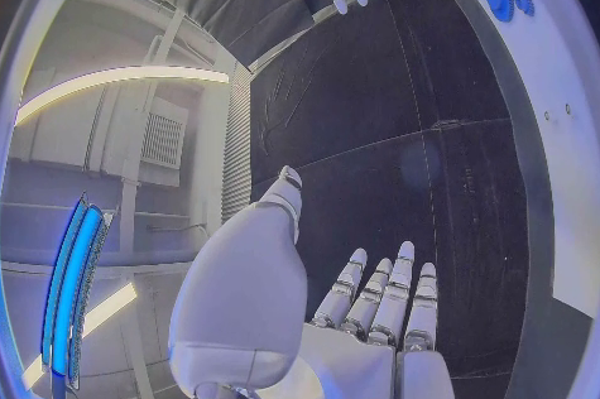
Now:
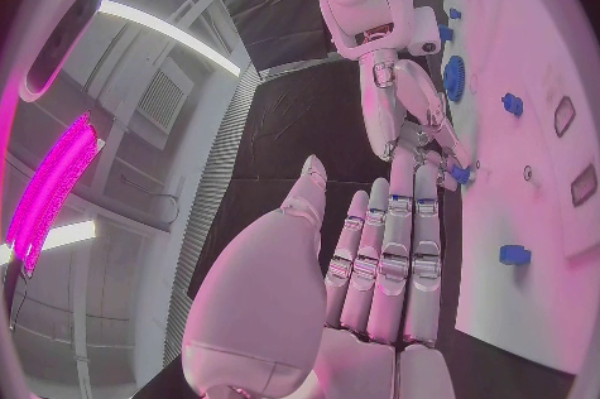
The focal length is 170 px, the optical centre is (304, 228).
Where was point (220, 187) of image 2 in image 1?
[243, 198]
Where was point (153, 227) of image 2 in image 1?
[189, 261]
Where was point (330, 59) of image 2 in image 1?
[318, 21]
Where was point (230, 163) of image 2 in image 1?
[246, 170]
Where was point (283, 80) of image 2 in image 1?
[275, 63]
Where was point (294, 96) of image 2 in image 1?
[293, 74]
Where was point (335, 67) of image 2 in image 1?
[326, 26]
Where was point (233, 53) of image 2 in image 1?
[216, 63]
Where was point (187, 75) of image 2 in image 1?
[179, 105]
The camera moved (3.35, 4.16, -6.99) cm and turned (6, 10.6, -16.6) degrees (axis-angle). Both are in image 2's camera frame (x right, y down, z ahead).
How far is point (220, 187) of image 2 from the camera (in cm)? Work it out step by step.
Same point in image 1: (243, 198)
Lens distortion: too large to triangulate
Depth ~ 129.6 cm
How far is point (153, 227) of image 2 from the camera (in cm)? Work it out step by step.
Same point in image 1: (189, 261)
Lens distortion: too large to triangulate
Depth ~ 145.9 cm
